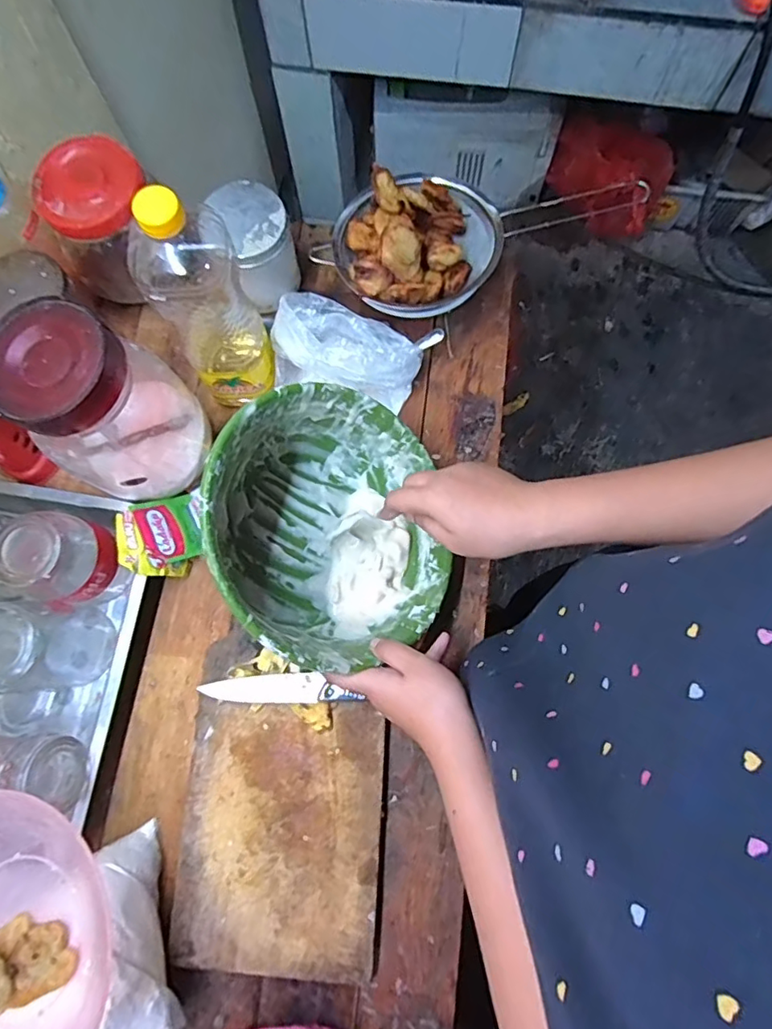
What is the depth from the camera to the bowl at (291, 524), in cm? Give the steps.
Edge pixels: (326, 383), (326, 674)
True size across the view ≈ 26.9 cm
Size in pixels = 674 - 383 = 291 px
Focal length ≈ 550 px
Depth = focal length × true size / size in pixels = 550 × 26.9 / 291 = 50.8 cm
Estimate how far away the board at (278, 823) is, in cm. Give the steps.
Edge pixels: (278, 708), (278, 979)
True size across the view ≈ 24.8 cm
Size in pixels = 979 - 708 = 271 px
Depth = focal length × true size / size in pixels = 550 × 24.8 / 271 = 50.3 cm
